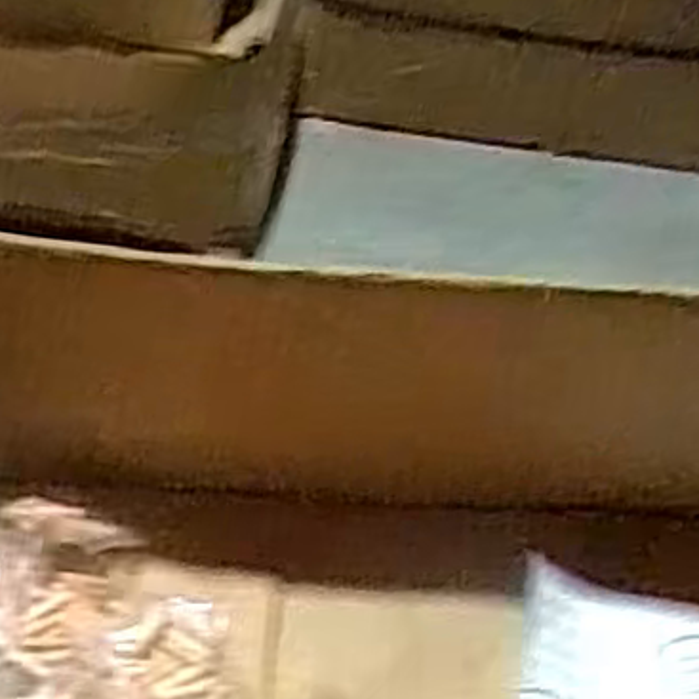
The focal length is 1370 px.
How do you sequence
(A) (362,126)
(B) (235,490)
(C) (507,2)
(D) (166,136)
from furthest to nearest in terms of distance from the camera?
(A) (362,126) > (C) (507,2) > (D) (166,136) > (B) (235,490)

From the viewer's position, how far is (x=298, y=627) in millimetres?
760

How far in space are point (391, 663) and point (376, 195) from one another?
0.47 m

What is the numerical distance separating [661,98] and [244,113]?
1.257 ft

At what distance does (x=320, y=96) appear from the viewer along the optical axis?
1.13m

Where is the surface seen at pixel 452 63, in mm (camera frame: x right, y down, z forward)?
(81, -227, 1087)

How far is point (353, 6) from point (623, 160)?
26.6 centimetres

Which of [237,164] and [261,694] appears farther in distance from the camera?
[237,164]

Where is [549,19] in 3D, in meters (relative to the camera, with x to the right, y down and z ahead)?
(0.153, -0.253, 1.053)

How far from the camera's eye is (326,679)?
2.426 feet

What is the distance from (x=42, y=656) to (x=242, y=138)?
39.7cm

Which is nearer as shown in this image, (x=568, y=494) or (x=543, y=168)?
(x=568, y=494)

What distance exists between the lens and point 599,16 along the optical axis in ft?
3.45

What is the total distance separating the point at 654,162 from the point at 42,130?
52.1 centimetres

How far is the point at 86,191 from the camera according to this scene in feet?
3.20

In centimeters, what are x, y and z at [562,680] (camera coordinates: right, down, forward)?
(10.9, 17.1, 72.6)

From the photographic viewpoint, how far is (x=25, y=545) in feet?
2.42

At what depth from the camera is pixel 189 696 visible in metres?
0.71

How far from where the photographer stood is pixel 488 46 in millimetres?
1075

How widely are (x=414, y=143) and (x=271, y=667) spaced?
53.5cm

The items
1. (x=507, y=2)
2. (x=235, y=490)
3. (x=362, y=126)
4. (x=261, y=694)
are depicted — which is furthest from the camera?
(x=362, y=126)

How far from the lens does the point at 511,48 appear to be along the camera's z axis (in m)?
1.07

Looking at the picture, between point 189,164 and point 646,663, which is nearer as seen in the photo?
point 646,663
